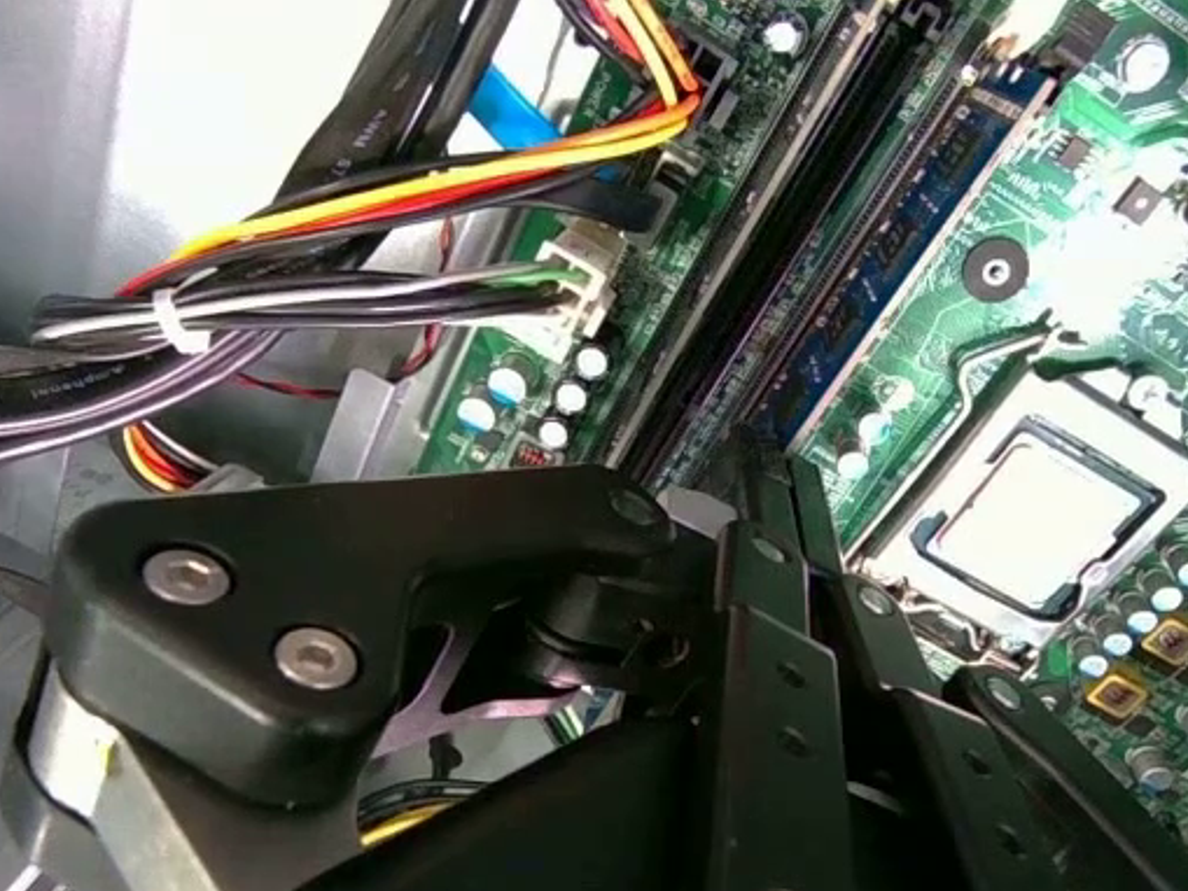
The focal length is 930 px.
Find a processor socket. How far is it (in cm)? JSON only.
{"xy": [1028, 511], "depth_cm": 18.9}
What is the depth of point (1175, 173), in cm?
15.7
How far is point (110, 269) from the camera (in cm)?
20.7
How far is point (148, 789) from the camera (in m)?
0.07
